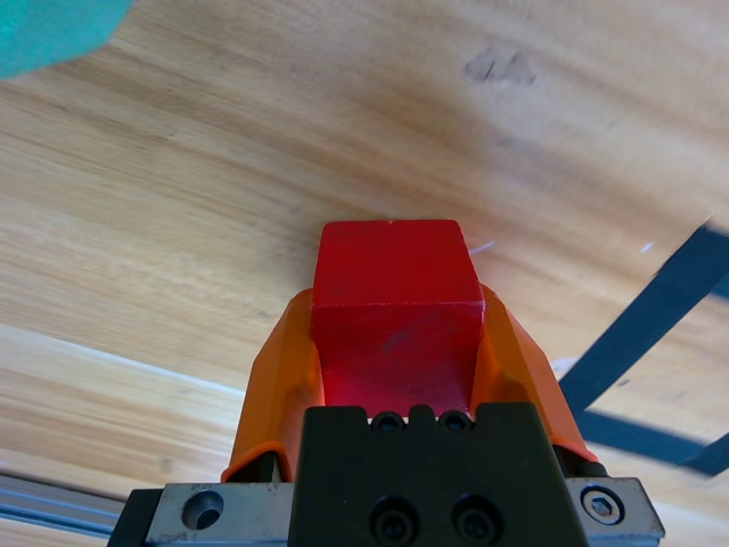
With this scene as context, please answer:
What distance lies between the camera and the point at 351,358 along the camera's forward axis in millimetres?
110

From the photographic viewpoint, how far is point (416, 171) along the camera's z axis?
0.415 feet

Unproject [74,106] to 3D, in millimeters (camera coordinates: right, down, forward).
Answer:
(-78, -46, 120)

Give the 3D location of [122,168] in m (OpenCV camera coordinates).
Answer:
(-0.070, -0.032, 0.130)

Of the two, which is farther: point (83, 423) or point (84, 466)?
point (84, 466)

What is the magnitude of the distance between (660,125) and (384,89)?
7.3cm

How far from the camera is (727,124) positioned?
11.5cm

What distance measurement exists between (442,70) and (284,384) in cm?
8.4

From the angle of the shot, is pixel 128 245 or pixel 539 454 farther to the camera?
pixel 128 245

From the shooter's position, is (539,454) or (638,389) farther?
(638,389)

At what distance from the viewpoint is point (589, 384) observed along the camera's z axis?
0.173 metres

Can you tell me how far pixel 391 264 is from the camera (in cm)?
11.4

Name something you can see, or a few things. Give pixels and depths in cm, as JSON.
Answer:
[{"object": "red cube", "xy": [394, 308], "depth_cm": 10.2}]

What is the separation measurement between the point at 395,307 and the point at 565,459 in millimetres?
45

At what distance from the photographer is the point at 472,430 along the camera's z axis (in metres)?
0.074

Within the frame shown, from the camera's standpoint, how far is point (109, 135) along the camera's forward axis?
12.5 centimetres

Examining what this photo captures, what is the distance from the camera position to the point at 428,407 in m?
0.082

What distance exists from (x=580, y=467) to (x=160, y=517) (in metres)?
0.073
